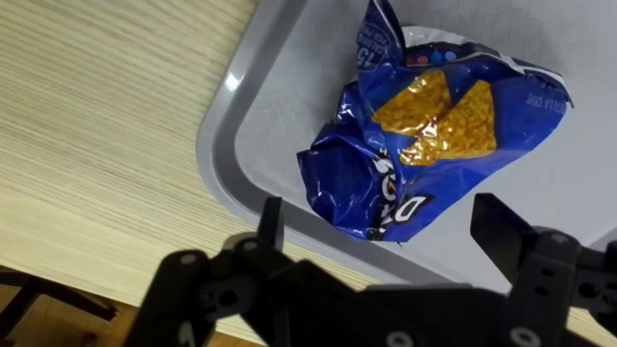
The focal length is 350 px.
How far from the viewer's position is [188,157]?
238 mm

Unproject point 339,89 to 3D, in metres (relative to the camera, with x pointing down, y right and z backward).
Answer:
(-0.046, 0.016, -0.204)

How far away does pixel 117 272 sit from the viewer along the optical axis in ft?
1.011

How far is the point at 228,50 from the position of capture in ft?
0.646

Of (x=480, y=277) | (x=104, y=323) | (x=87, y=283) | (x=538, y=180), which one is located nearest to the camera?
(x=538, y=180)

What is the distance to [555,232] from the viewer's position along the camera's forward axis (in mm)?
117

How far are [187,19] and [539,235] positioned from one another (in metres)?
0.189

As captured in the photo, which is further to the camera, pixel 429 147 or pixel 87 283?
pixel 87 283

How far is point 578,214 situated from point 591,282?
17.7cm

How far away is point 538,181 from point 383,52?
15.8cm

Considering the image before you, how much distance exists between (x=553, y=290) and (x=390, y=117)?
0.284ft

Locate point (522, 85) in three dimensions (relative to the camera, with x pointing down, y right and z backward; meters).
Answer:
(-0.039, 0.097, -0.162)

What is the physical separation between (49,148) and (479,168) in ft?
0.896

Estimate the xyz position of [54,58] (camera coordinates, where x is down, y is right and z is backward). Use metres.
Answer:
(-0.064, -0.149, -0.204)

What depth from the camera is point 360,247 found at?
265 millimetres

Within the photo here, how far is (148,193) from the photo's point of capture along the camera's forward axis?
25.7 centimetres

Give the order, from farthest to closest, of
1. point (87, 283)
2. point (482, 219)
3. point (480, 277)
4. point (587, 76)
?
point (87, 283)
point (480, 277)
point (587, 76)
point (482, 219)

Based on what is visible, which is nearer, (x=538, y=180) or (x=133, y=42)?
(x=133, y=42)

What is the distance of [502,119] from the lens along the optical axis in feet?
0.527

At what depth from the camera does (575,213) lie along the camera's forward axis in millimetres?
248

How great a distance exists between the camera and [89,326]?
65.65 inches

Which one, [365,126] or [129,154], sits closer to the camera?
[365,126]

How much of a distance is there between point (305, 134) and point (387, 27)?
0.289 feet
